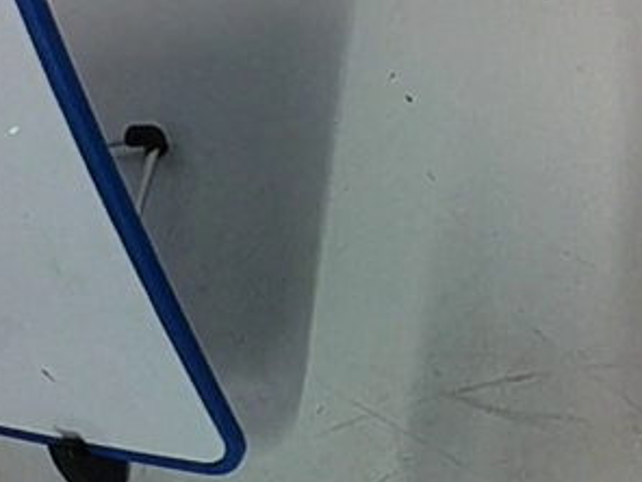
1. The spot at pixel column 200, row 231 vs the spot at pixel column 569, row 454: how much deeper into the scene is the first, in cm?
9.7 cm
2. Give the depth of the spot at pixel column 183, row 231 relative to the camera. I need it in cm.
33.4 cm
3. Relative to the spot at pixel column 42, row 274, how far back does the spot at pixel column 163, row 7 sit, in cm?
19.4 cm
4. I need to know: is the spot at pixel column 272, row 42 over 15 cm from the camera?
yes
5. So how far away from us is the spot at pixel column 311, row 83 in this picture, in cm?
33.6 cm
